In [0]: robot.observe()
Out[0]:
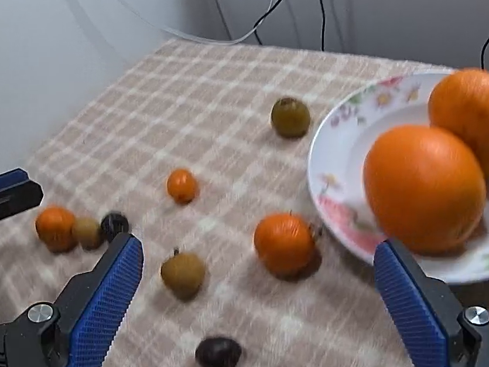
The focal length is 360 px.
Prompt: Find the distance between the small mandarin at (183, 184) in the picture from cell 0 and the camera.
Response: 27.5 cm

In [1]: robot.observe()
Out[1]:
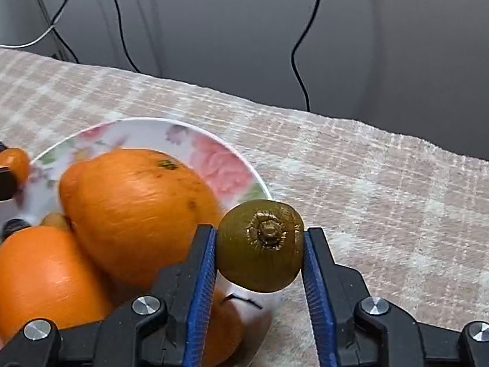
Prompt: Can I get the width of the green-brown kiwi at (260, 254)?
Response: 2.8 cm

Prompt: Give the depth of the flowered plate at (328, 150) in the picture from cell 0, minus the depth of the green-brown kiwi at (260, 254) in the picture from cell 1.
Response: 13.9 cm

